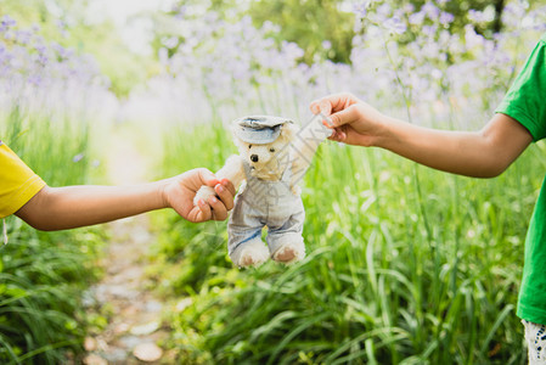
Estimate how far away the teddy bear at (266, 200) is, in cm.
88.8
